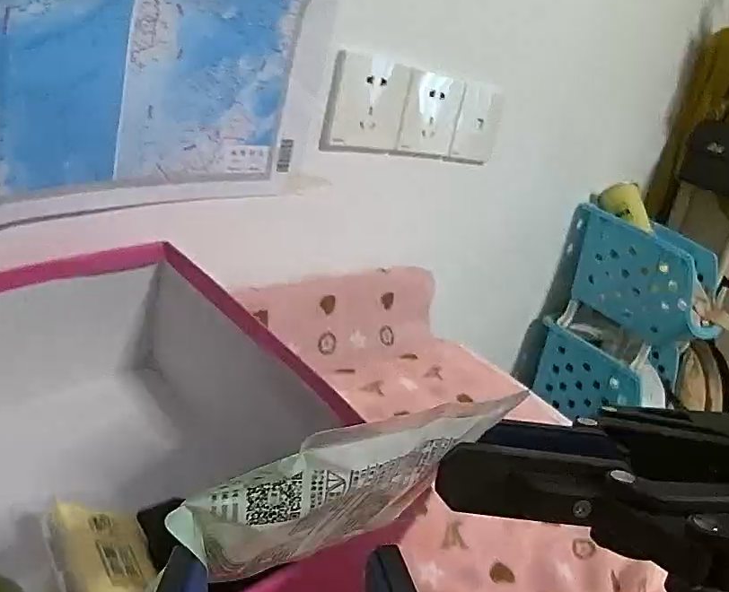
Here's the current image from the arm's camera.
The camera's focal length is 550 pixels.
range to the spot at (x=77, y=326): 0.327 m
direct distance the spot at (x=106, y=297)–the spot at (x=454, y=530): 0.278 m
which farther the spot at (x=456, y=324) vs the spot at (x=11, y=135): the spot at (x=456, y=324)
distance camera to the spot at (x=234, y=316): 0.309 m
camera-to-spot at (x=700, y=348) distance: 1.129 m
